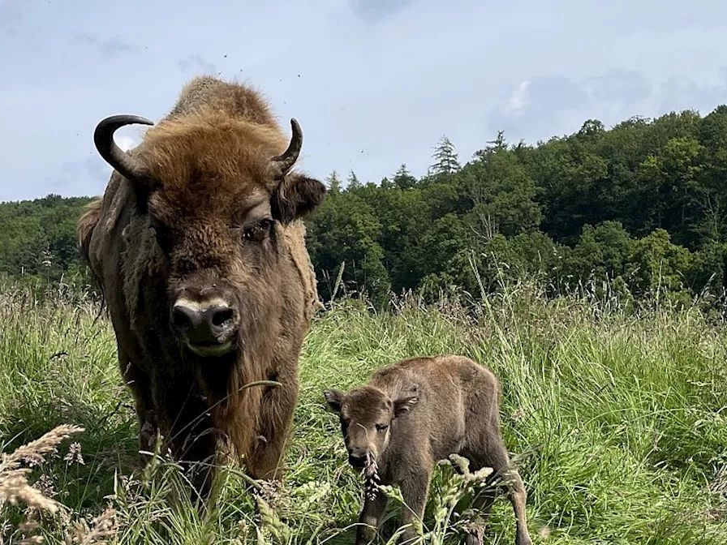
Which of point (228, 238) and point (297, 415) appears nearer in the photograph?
point (228, 238)

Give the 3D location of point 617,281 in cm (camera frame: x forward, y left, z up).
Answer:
(903, -289, -10)

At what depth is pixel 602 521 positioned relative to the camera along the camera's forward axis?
449 cm

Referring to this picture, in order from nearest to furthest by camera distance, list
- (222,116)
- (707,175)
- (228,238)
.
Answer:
(228,238) → (222,116) → (707,175)

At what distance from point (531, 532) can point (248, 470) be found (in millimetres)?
1645

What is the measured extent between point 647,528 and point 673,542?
0.18 meters

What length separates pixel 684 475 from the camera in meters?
5.16

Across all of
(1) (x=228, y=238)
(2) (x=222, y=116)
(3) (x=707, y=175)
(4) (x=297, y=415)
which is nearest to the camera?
(1) (x=228, y=238)

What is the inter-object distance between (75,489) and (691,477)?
12.6 feet

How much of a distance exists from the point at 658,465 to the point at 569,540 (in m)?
1.23

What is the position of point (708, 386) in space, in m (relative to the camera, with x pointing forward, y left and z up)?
(5.80, -2.53, -0.84)

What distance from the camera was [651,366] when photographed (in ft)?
20.2

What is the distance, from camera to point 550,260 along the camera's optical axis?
69.4ft

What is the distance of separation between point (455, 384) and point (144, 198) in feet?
6.78

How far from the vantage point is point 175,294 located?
3.80m

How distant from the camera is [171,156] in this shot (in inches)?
165

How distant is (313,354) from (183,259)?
373 centimetres

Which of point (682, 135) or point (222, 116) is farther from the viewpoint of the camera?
point (682, 135)

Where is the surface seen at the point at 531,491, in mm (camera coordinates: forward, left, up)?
(4734, -1000, -1303)

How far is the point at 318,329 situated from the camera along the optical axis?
887 cm

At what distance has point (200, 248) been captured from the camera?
12.9 feet

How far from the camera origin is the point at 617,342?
660 cm

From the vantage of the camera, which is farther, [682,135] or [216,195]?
[682,135]
